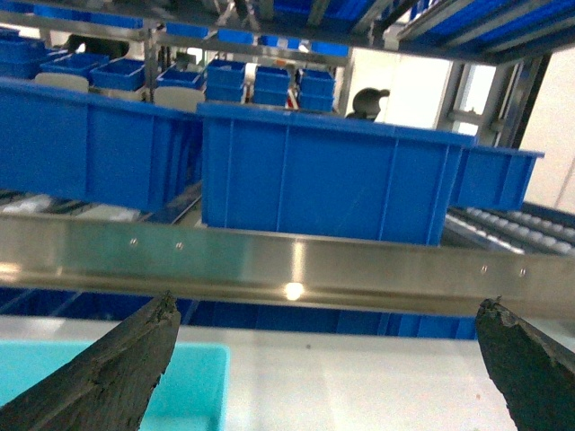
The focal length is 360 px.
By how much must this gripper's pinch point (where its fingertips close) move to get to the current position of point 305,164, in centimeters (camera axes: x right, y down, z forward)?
(0.4, -9.5, 35.4)

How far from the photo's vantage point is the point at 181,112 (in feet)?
1.806

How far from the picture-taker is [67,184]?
596mm

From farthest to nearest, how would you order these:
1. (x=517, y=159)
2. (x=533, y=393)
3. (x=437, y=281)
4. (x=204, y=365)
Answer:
1. (x=517, y=159)
2. (x=437, y=281)
3. (x=204, y=365)
4. (x=533, y=393)

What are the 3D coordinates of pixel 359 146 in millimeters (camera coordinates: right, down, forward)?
(81, -94, 450)

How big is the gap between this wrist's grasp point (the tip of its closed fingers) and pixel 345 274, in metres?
0.400

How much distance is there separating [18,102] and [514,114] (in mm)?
1072

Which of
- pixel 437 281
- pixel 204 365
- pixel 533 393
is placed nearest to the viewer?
pixel 533 393

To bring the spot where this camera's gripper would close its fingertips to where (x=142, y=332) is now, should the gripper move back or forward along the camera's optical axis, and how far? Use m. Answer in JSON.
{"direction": "back", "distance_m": 0.021}

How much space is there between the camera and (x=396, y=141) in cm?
44.9

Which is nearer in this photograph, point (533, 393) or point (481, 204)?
point (533, 393)

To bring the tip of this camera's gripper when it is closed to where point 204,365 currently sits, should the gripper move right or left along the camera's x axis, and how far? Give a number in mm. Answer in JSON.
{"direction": "left", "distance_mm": 105}

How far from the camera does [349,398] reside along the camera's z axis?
465 mm

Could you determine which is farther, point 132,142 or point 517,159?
point 517,159

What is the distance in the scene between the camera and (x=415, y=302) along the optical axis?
0.514m

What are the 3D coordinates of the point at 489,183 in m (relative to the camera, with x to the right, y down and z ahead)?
(0.529, -0.105, 0.982)

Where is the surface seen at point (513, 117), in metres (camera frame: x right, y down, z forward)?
(0.568, -0.274, 0.937)

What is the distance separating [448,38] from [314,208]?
0.756 meters

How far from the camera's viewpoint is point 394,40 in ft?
3.121

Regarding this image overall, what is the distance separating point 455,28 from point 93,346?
1.080 meters

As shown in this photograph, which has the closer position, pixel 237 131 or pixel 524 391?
pixel 524 391

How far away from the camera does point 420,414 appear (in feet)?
1.493

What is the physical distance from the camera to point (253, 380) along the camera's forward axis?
18.65 inches

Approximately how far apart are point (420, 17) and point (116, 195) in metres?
0.815

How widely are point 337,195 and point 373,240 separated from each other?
0.083 m

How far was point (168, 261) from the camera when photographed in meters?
0.472

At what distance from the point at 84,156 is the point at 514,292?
692 mm
